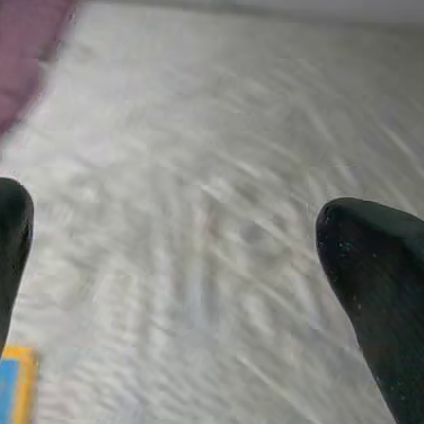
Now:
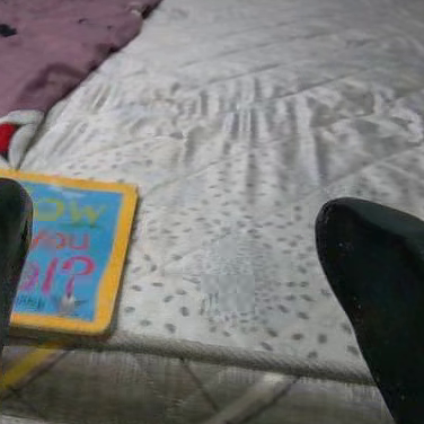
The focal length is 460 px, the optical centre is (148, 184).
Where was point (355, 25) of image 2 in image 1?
[256, 74]
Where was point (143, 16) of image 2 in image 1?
[47, 61]
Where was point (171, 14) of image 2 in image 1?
[78, 54]
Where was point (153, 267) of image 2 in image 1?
out of view
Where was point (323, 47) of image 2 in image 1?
[223, 111]
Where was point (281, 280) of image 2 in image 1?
out of view
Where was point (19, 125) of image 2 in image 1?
out of view
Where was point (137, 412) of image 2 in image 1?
out of view
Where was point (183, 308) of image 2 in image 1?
out of view
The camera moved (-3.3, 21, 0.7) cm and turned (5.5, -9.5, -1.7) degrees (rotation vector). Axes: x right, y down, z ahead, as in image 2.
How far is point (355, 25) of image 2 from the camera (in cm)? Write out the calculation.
Match in image 1: (256, 74)
Lens distortion: small
Corrected for the turn = (256, 74) rotated by (-5.5, 9.5, 1.7) degrees = (340, 120)
Shift in y = 120 - 25 = 95 px
Pixels from centre = 120 - 184 = -64 px
Depth = (focal length * move down - pixels from centre * move ahead) / shift = (460 * 21 - (-64) * 0.7) / 95 = (9660 - (-44.8)) / 95 = 9704.8 / 95 = 102.2 cm
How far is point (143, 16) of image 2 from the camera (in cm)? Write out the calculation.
Match in image 1: (47, 61)
Lens distortion: small
Corrected for the turn = (47, 61) rotated by (-5.5, 9.5, 1.7) degrees = (129, 108)
Shift in y = 108 - 16 = 92 px
Pixels from centre = 108 - 184 = -76 px
Depth = (focal length * move down - pixels from centre * move ahead) / shift = (460 * 21 - (-76) * 0.7) / 92 = (9660 - (-53.2)) / 92 = 9713.2 / 92 = 105.6 cm
